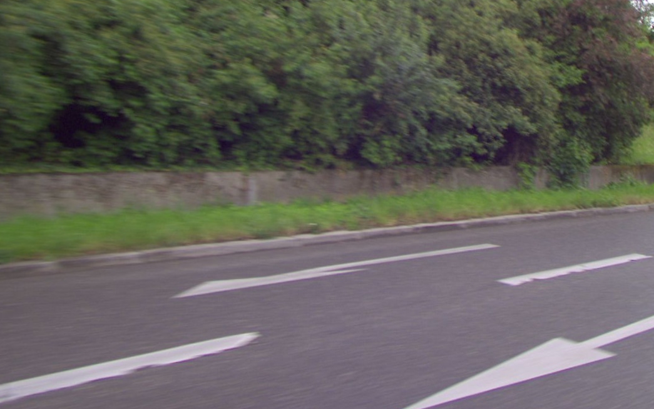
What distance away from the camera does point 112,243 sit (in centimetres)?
783

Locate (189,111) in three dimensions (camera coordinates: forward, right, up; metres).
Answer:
(10.15, -2.20, 1.46)

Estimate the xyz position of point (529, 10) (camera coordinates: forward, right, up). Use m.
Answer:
(15.87, 5.42, 4.98)

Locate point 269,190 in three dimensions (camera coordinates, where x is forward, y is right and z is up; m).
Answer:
(11.21, -1.00, 0.26)

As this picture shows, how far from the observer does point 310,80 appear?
36.3ft

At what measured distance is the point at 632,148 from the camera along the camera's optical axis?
20.7 metres

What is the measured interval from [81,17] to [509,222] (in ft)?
25.9

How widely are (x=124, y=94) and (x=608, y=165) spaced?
1316 centimetres

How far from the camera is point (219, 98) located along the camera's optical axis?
10437 mm

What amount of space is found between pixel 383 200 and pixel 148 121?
4.07 metres

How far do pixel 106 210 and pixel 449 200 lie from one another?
5784mm

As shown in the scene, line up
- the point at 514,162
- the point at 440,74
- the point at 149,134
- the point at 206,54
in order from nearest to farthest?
the point at 149,134 < the point at 206,54 < the point at 440,74 < the point at 514,162

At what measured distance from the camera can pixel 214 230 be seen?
8573 mm

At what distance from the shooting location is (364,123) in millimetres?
12095

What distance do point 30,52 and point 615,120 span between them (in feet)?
50.4

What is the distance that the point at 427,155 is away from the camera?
13.3m

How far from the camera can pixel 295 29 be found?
12840 mm

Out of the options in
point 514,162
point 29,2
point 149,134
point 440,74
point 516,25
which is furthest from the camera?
point 516,25

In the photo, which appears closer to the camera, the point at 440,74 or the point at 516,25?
the point at 440,74

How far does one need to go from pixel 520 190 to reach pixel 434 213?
14.3ft

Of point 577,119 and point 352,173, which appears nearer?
point 352,173

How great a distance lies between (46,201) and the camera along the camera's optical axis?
9.22 metres

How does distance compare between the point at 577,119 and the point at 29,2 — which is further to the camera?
the point at 577,119
